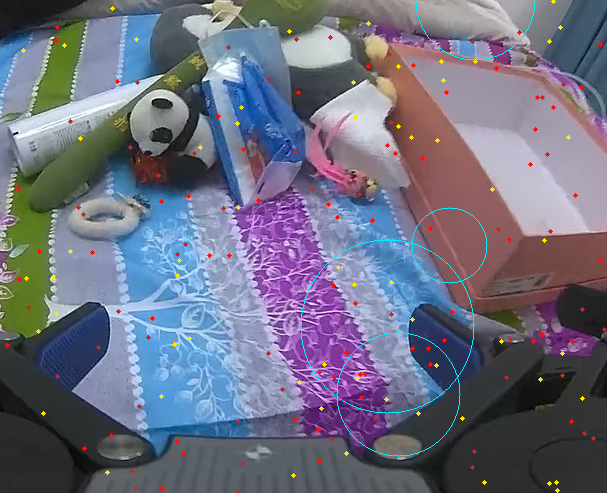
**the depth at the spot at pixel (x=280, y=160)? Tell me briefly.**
The spot at pixel (x=280, y=160) sits about 0.457 metres away.

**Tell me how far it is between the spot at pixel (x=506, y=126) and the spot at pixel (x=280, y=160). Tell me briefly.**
~0.471 metres

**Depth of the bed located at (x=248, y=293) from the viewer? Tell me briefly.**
Roughly 0.409 metres from the viewpoint.

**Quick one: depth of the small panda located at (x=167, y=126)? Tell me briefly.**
It's roughly 0.414 metres from the lens.

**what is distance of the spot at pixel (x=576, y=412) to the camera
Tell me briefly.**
0.065 metres, roughly.

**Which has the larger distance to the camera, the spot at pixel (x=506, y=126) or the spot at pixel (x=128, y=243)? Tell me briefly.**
The spot at pixel (x=506, y=126) is further.

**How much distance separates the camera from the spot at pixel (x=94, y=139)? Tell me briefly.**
That's 0.427 metres.

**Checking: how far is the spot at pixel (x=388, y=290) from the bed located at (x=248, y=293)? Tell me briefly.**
~0.134 metres

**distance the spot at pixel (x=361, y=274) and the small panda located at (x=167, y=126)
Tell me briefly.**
roughly 0.233 metres

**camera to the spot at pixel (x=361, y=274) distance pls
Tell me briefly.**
Maybe 0.453 metres.

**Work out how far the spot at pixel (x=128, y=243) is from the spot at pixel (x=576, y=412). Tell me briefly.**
0.402 metres

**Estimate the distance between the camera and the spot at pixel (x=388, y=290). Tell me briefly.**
Looks like 0.445 metres.

